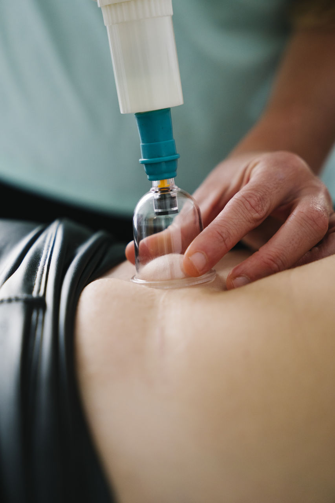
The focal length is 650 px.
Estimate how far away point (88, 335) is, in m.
0.362
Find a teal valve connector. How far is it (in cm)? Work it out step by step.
Location: (157, 144)
Endpoints: (152, 111), (162, 179)
Span in pixels = √((162 - 152)² + (179 - 111)²) = 69 px
True span ≈ 4.2 cm
Distance from the camera = focal length · true span / span in pixels = 650 · 4.2 / 69 = 39.6 cm
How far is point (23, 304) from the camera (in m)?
0.365
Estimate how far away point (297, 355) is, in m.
0.349
